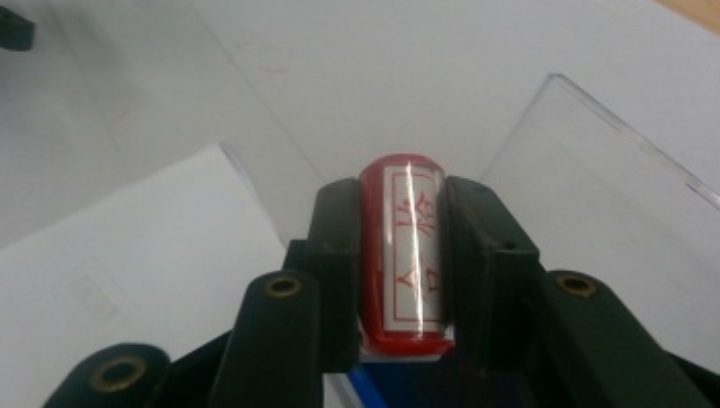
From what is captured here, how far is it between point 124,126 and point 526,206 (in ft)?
0.808

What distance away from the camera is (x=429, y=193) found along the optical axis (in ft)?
0.324

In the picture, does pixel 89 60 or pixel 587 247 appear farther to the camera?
pixel 89 60

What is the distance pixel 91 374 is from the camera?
58 millimetres

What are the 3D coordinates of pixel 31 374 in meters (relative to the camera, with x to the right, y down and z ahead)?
(-0.143, 0.074, 0.197)

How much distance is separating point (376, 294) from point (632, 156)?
23.3 centimetres

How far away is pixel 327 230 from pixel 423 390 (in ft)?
0.398

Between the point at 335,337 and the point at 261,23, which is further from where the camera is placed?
the point at 261,23

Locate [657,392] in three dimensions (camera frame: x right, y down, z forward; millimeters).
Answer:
(33, 21, 50)

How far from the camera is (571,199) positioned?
242 mm

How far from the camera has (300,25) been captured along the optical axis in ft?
1.078

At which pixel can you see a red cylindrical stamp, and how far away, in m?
[407, 253], 0.092 m

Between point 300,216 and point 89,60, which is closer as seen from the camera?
point 300,216

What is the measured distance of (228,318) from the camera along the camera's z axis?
207 millimetres

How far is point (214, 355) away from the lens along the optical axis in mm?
69

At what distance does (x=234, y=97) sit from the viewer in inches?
11.41

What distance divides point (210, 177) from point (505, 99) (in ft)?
0.617

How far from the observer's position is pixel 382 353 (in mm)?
89
